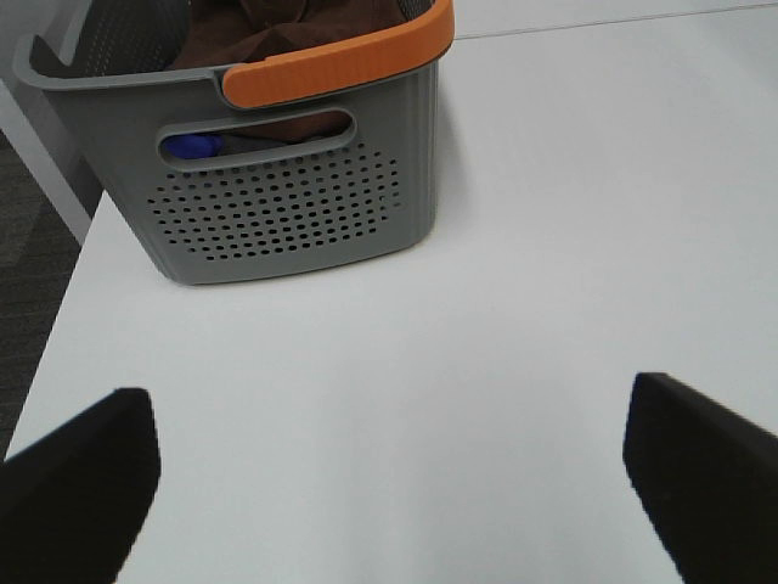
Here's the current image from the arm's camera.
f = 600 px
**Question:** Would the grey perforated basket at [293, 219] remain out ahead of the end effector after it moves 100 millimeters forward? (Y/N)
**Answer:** Y

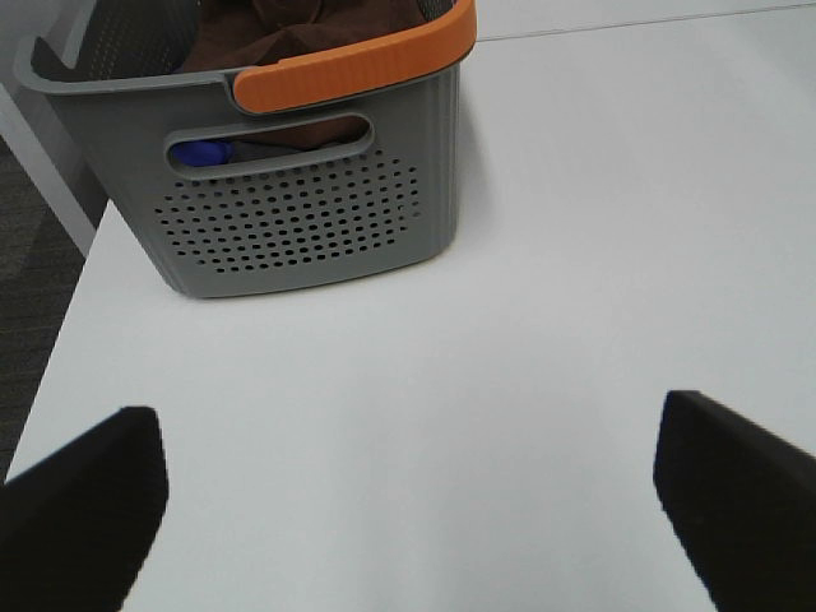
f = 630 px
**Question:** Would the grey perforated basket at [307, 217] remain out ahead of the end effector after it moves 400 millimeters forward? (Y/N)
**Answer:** N

